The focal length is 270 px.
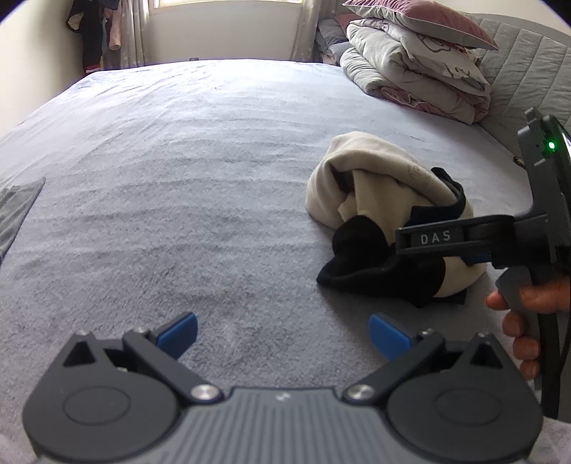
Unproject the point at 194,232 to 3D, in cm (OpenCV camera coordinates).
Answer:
(-9.0, -2.0, 26.2)

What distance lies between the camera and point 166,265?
0.755 feet

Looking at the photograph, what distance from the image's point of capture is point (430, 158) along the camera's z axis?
1.511ft

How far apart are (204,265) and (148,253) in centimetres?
6.0

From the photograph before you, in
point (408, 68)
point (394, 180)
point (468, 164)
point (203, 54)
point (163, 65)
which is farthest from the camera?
point (203, 54)

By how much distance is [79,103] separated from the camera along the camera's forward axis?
2.107ft

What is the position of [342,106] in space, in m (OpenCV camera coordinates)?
(0.160, -0.386, 0.621)

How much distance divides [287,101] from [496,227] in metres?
0.623

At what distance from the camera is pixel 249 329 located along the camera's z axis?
199mm

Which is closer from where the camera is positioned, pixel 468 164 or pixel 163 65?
pixel 468 164

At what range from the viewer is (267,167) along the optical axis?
0.359 metres

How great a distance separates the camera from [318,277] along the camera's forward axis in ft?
0.746

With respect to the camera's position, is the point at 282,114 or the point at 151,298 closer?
the point at 151,298

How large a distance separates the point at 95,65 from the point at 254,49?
1.424 meters

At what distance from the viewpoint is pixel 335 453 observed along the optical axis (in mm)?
41

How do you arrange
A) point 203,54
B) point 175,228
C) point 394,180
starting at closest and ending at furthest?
1. point 394,180
2. point 175,228
3. point 203,54

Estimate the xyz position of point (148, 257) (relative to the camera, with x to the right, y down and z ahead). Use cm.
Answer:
(-12.9, 0.5, 23.3)

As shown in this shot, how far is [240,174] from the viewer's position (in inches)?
13.49

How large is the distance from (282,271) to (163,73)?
3.726 feet

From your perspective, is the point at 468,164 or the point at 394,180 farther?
the point at 468,164

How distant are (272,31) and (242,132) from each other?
2.144m

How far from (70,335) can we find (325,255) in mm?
250

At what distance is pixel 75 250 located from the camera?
0.226 meters
